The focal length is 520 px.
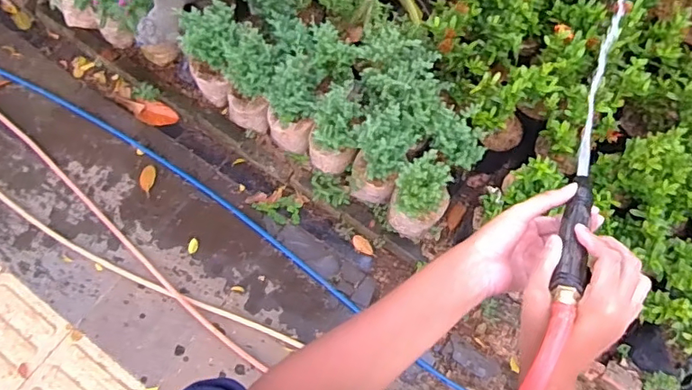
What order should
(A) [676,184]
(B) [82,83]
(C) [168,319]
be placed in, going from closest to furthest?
(A) [676,184]
(C) [168,319]
(B) [82,83]

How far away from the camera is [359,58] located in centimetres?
143.1

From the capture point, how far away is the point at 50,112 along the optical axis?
1.683m

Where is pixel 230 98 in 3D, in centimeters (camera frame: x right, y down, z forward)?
(-34.7, -28.9, 156.5)

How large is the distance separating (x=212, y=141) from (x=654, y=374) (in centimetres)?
139.7

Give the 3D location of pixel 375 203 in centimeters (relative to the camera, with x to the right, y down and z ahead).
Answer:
(8.5, 2.4, 150.8)

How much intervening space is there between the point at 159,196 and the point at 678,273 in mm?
1401

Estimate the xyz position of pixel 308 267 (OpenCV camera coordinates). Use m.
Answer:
(-0.109, 0.211, 1.521)

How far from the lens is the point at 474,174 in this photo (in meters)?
1.536

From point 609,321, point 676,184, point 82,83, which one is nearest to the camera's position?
point 609,321

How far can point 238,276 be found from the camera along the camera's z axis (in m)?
1.488

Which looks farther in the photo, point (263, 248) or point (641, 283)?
point (263, 248)

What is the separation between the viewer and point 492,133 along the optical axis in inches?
57.35

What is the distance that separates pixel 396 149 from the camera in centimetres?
131.8

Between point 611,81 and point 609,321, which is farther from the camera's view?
point 611,81

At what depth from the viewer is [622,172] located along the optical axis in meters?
1.359

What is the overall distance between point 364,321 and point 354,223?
1.074m

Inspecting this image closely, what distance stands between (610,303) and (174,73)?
63.39 inches

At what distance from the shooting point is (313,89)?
4.850ft

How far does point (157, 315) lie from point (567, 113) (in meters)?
1.207

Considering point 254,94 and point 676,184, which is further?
point 254,94

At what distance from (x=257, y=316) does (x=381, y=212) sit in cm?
45.8

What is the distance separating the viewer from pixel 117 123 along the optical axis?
170.7 centimetres
